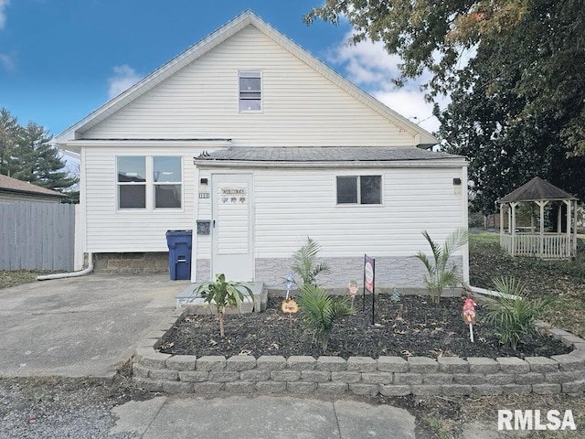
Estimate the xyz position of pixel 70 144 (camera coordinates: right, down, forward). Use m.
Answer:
(-5.82, -1.98, 9.02)

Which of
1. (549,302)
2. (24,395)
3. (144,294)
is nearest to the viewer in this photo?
(24,395)

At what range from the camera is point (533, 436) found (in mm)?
2727

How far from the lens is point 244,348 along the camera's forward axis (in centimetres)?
388

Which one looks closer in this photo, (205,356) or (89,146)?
(205,356)

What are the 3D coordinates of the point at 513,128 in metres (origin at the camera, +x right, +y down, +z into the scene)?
(9.33, -3.84, 14.53)

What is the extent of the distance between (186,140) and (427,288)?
7.09 metres

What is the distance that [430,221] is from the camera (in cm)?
698

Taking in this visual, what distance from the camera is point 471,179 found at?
672 inches

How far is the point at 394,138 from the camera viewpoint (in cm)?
998

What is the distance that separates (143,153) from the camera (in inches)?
365

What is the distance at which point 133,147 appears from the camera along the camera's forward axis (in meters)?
9.23

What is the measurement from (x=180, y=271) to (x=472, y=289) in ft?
21.1

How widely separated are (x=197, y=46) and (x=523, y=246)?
14.3 metres

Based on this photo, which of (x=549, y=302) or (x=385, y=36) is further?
(x=385, y=36)

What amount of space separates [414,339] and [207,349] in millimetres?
2473

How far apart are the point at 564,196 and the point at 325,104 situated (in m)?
10.6

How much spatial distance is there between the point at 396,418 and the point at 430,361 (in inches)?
29.1

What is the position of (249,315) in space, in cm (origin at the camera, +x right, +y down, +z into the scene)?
(-66, 146, 525)

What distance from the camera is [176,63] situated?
31.0 feet

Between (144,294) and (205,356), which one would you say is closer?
(205,356)

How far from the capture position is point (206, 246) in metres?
6.65

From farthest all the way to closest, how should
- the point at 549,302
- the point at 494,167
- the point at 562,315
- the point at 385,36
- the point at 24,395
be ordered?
the point at 494,167 > the point at 385,36 > the point at 562,315 > the point at 549,302 > the point at 24,395
